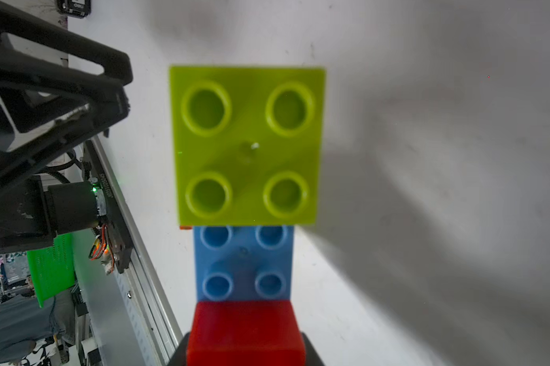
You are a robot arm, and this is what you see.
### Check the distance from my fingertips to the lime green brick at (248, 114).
3.0 inches.

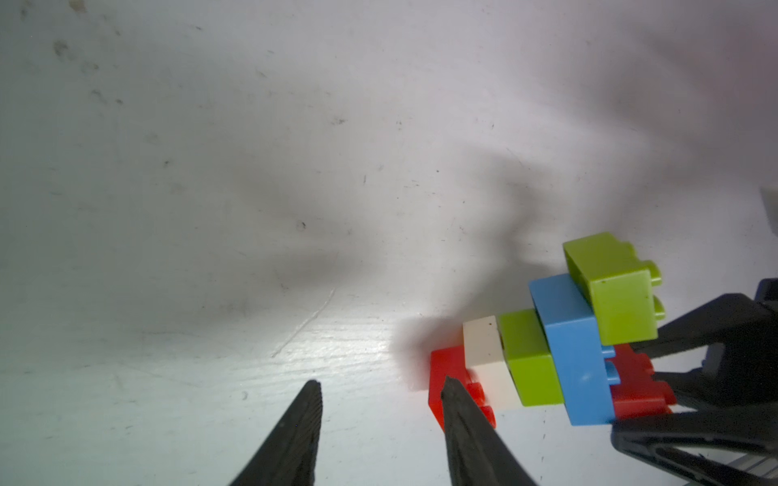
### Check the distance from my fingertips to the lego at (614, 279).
3.8 inches.

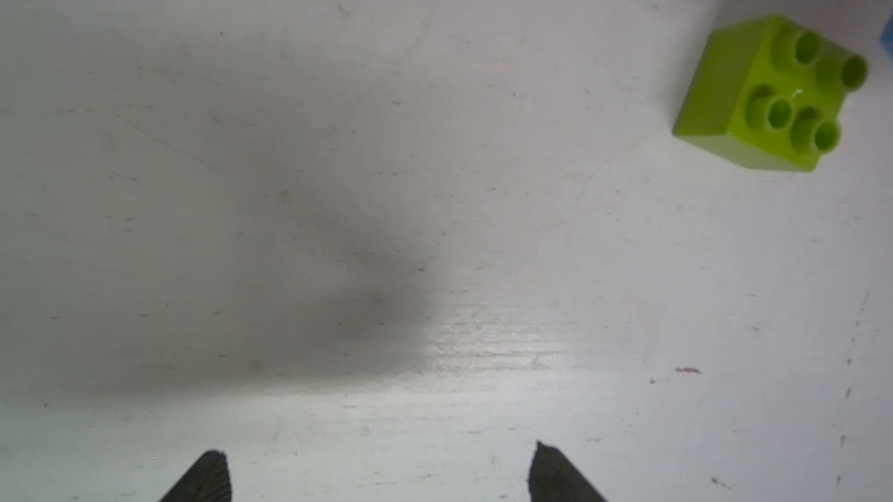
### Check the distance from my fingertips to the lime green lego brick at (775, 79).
5.5 inches.

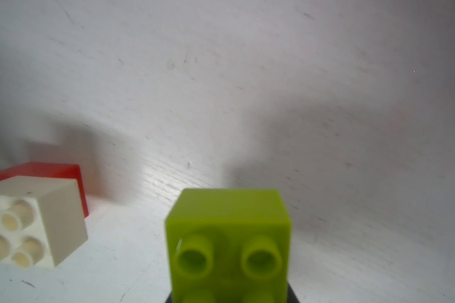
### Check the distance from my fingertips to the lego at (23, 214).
3.5 inches.

